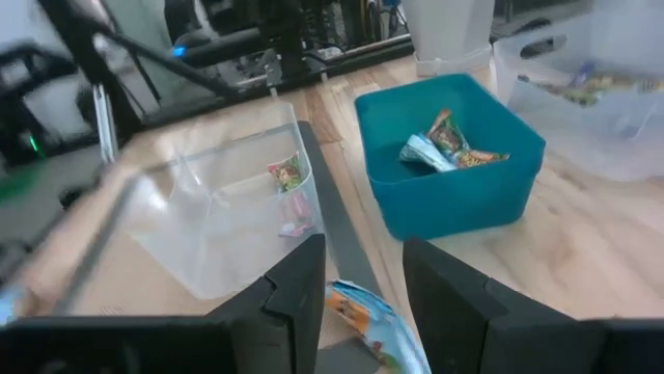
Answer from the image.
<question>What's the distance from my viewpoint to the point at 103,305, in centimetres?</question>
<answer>30.0</answer>
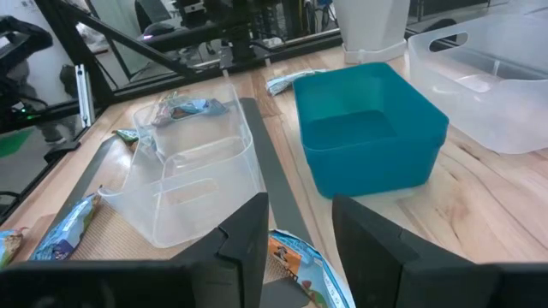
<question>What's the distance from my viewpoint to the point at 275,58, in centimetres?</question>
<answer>69.3</answer>
